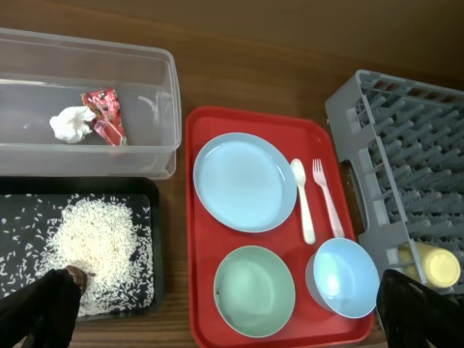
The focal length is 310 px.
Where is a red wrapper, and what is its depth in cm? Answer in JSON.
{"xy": [100, 101], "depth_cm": 51.7}
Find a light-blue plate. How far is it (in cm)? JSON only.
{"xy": [244, 179], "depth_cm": 54.7}
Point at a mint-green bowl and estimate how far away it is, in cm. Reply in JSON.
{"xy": [254, 284], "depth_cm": 47.1}
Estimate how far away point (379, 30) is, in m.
0.735
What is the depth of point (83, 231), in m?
0.433
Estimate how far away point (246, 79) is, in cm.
66.1
